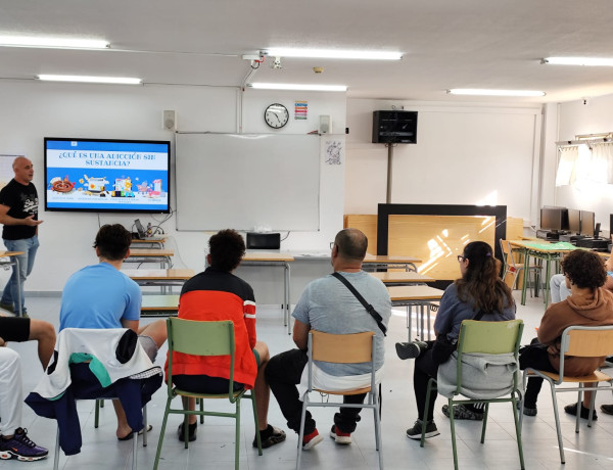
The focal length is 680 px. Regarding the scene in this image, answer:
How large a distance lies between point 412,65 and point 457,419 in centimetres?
404

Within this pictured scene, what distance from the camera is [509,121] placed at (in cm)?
1027

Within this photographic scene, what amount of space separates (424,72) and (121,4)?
3757 mm

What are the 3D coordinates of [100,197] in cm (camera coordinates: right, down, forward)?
(-261, -47, 859)

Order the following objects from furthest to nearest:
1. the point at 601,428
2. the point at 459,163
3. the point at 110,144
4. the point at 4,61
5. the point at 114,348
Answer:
the point at 459,163 > the point at 110,144 > the point at 4,61 > the point at 601,428 > the point at 114,348

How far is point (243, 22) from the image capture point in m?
5.16

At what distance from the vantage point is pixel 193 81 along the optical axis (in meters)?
8.42

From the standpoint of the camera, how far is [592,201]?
30.7ft

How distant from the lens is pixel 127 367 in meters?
3.10

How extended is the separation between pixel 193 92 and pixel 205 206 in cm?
147

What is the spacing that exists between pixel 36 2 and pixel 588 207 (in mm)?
7597

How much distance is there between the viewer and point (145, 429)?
3658 millimetres

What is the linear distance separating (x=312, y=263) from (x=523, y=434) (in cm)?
366

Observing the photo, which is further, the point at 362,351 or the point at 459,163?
the point at 459,163

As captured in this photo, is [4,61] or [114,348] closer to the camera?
[114,348]

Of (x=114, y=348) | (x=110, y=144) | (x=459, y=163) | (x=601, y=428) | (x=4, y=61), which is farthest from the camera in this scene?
(x=459, y=163)

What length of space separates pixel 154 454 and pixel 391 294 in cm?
192

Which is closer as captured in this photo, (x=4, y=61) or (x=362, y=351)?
(x=362, y=351)

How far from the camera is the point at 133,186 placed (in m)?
8.62

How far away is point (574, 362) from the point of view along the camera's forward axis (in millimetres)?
3621

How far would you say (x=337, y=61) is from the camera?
22.3 ft

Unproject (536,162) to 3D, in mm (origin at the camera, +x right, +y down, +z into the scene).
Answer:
(3527, -1103, 10375)

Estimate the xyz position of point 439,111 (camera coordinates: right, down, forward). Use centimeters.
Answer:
(198, -183, 1007)
